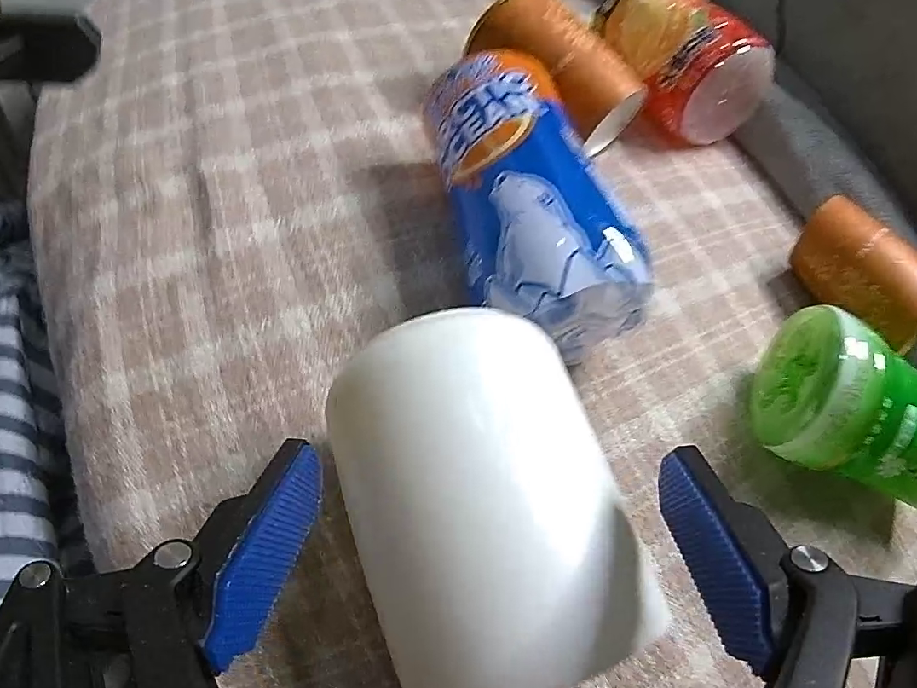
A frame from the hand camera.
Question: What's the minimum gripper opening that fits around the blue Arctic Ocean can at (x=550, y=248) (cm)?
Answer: 5 cm wide.

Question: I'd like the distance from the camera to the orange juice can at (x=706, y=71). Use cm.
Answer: I'd estimate 25 cm.

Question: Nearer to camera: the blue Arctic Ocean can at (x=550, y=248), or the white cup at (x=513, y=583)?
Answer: It looks like the white cup is nearer.

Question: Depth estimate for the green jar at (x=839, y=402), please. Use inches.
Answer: Around 6 in.

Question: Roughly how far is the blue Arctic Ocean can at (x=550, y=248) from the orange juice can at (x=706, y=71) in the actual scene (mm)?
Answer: Close to 172 mm.

